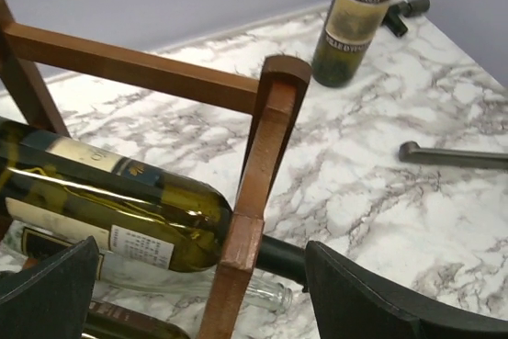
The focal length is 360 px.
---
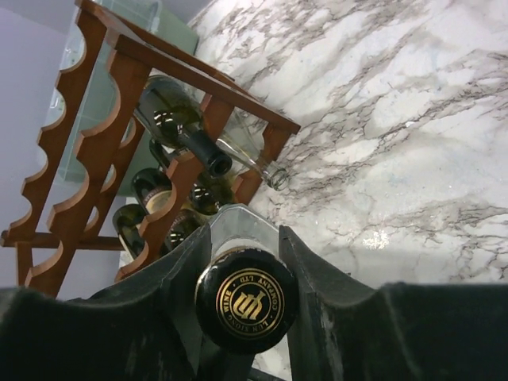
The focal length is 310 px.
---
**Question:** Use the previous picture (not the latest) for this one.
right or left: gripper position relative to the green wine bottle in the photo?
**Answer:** left

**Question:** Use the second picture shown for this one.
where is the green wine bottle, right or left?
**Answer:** left

